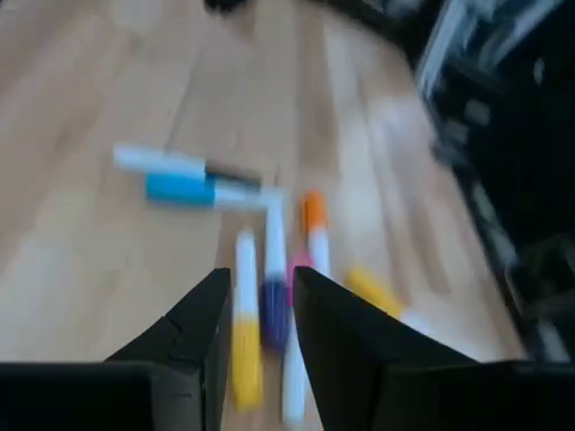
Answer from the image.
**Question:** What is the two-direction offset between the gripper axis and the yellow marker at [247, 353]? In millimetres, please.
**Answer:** 3 to the left, then 58 down

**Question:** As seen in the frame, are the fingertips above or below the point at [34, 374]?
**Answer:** above

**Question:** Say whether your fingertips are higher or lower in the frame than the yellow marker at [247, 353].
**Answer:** higher

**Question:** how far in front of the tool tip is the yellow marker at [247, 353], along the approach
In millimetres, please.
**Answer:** 43

